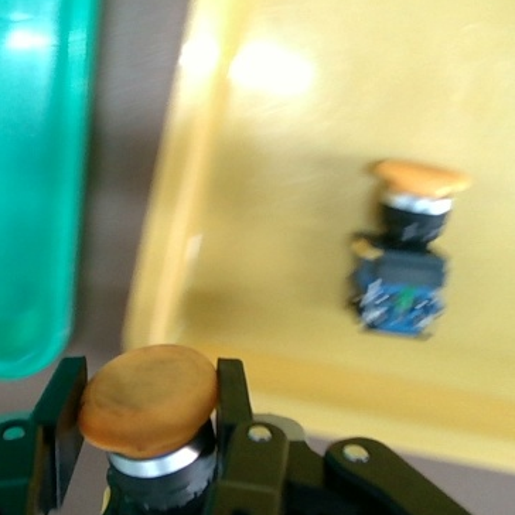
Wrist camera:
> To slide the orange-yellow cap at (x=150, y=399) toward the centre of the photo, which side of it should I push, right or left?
left
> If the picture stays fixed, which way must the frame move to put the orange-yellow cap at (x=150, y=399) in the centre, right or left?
left
